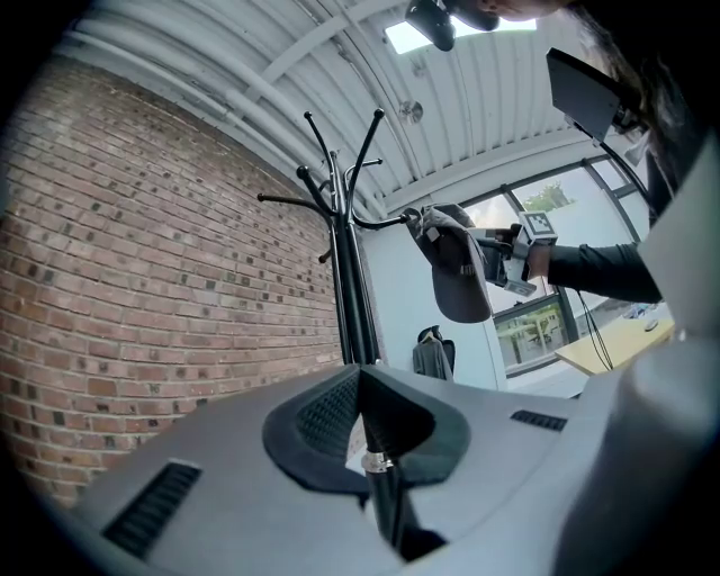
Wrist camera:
**Question:** depth of the spot at pixel [252, 281]
Use meters. Round it.
**Answer:** ~0.77 metres

**Question:** Where along the depth axis is the spot at pixel [272, 143], counting from the camera (meters)? Round it.
**Answer:** ~0.94 metres

**Question:** Is the spot at pixel [374, 240] located more distant from the camera compared to the spot at pixel [459, 212]? (yes/no)
**Answer:** yes

